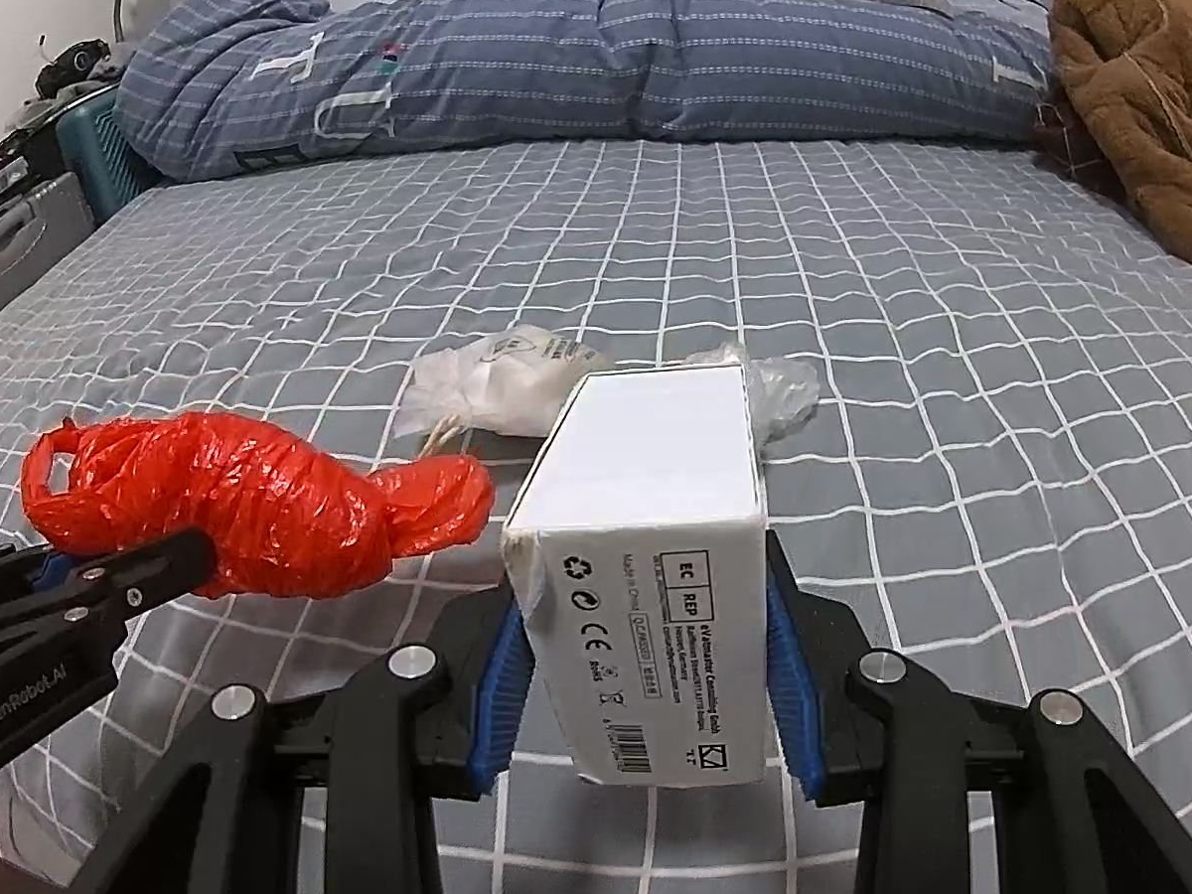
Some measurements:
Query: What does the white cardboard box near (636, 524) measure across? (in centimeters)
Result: 4.0 cm
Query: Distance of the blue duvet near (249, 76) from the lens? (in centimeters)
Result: 74.3 cm
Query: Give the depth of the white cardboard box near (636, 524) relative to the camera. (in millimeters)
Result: 89 mm
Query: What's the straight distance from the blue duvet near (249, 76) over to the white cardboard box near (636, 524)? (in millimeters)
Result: 1082 mm
